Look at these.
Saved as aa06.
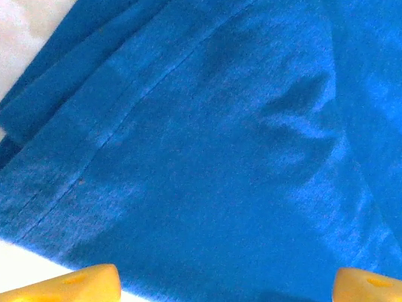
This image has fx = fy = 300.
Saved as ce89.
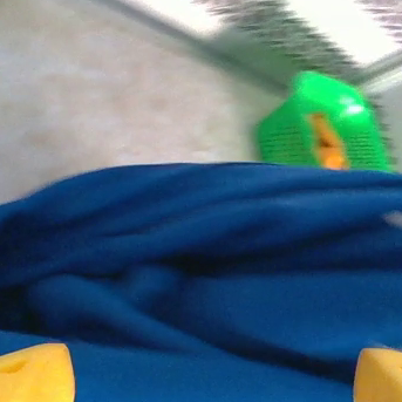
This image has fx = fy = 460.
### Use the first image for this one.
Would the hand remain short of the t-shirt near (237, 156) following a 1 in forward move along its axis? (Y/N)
Y

